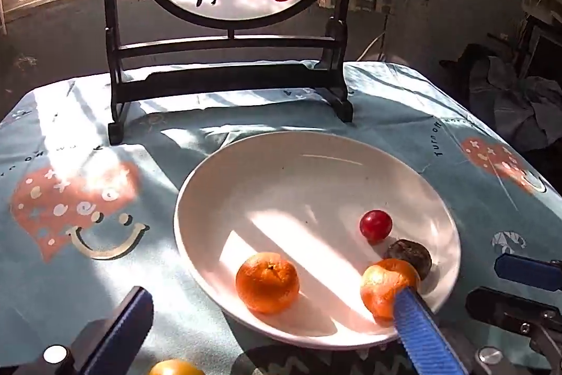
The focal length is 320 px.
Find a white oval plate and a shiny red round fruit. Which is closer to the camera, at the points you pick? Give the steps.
White oval plate: at (293, 194), depth ≈ 32.8 cm
Shiny red round fruit: at (375, 225), depth ≈ 27.3 cm
Compare the depths: 27.3 < 32.8
Closer: shiny red round fruit
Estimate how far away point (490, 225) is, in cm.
30.9
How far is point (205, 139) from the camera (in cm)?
38.7
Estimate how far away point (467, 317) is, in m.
0.231
